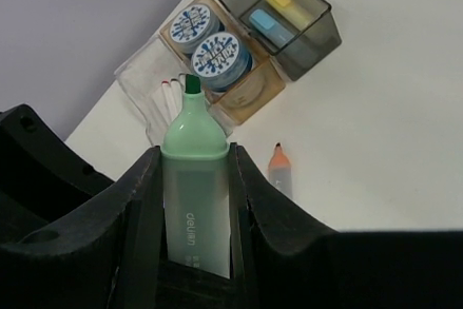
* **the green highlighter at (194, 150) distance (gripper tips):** 13 mm.
